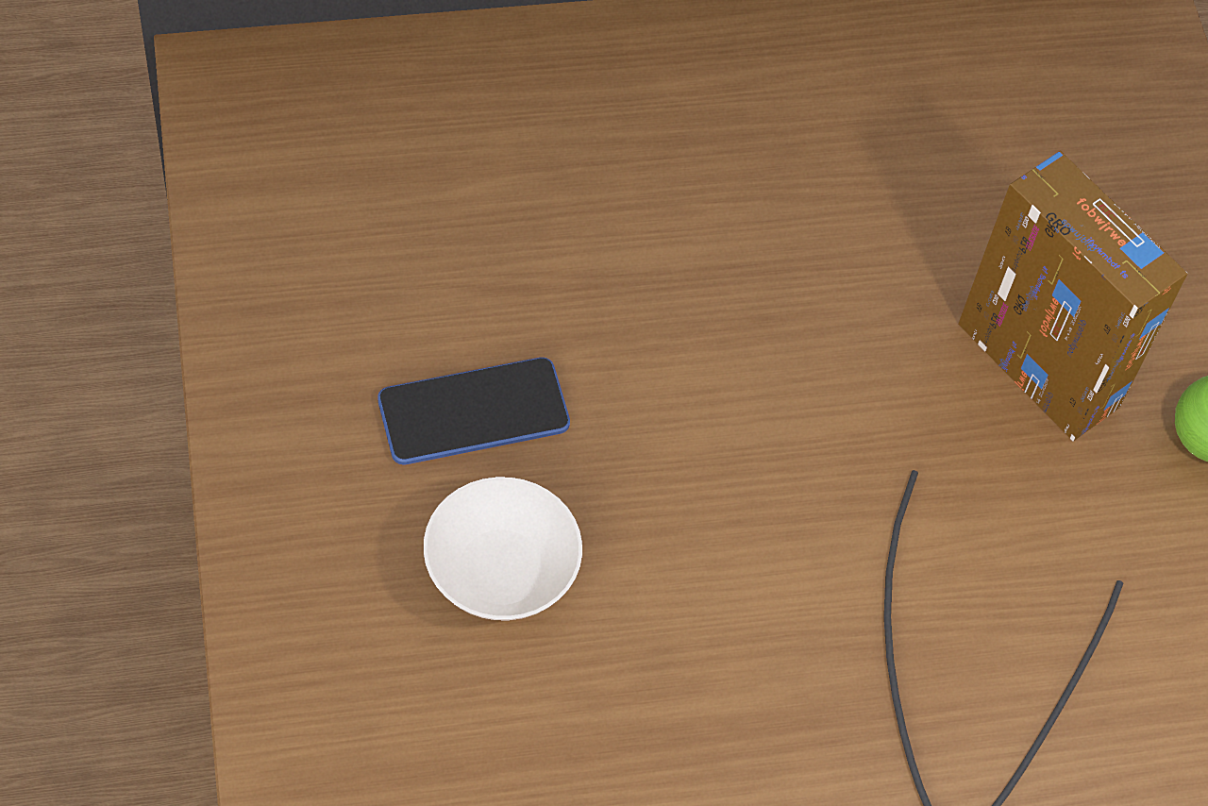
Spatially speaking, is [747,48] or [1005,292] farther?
[747,48]

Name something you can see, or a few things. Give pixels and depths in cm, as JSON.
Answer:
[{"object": "bowl", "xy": [502, 548], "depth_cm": 205.7}, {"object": "box", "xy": [1069, 294], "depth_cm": 203.2}]

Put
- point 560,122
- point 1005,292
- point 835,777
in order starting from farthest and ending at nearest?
point 560,122
point 1005,292
point 835,777

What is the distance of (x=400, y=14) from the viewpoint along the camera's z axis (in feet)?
7.675

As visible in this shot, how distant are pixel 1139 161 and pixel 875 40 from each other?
0.918 ft

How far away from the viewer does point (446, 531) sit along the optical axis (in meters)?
2.042

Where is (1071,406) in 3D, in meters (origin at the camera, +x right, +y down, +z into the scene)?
(0.408, 0.003, 2.123)

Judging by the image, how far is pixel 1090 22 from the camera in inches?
94.34

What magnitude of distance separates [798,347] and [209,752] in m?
0.977

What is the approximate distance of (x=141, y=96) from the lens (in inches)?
127.53

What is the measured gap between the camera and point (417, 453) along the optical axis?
2092 millimetres

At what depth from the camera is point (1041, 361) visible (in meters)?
2.124

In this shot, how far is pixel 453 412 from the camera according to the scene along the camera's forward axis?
2.115 m

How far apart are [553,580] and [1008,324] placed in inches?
18.29

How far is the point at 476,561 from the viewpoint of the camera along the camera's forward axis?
6.724 feet

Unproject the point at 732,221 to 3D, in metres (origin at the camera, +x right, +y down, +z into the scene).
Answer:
(0.119, -0.168, 2.247)

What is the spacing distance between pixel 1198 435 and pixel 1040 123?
382 millimetres

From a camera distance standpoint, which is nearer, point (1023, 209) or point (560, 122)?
point (1023, 209)
